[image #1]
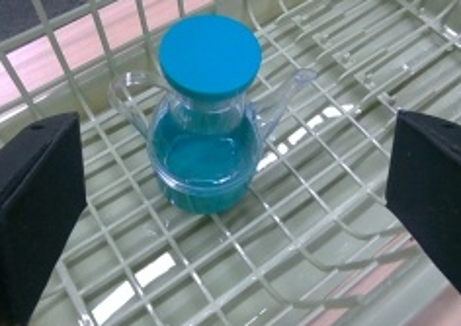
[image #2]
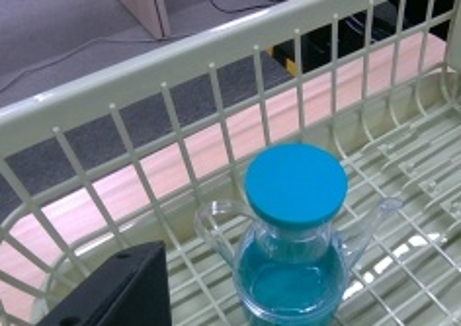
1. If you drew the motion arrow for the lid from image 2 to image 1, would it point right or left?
left
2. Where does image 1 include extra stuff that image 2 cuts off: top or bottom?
bottom
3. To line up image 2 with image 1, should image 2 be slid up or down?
up
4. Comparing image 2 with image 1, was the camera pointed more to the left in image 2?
yes
